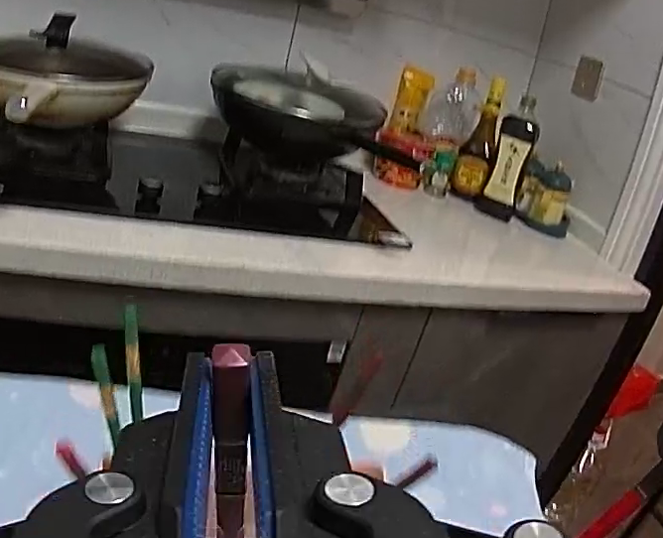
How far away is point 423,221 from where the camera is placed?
1148 millimetres

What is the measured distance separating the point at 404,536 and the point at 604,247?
130.2 cm

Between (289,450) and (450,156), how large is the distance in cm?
127.8

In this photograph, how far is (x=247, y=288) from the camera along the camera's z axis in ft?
2.653

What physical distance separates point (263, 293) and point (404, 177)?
0.574m

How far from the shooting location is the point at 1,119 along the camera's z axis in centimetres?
83.9

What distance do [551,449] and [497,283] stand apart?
567mm

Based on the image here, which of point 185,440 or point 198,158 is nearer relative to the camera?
point 185,440

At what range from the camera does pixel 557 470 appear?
4.503 ft

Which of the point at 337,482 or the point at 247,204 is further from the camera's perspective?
the point at 247,204

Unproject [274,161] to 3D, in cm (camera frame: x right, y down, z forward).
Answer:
(-9.9, -19.0, 106.5)

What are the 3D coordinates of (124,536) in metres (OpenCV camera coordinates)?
(-0.026, 0.037, 0.074)

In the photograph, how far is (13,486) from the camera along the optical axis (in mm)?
431

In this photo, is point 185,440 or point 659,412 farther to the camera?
point 659,412

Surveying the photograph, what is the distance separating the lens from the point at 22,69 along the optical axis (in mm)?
780

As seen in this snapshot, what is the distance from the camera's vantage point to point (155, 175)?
3.257ft

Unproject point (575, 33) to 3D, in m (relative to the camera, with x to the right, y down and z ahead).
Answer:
(0.612, -0.547, 1.325)

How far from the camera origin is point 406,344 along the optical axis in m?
0.972

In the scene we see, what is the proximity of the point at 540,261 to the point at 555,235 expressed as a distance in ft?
0.674

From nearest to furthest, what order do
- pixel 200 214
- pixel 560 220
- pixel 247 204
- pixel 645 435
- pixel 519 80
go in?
pixel 200 214, pixel 247 204, pixel 560 220, pixel 519 80, pixel 645 435

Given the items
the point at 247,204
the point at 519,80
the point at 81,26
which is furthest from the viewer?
the point at 519,80

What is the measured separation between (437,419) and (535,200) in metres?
0.530

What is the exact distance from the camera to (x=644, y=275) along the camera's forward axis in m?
1.170
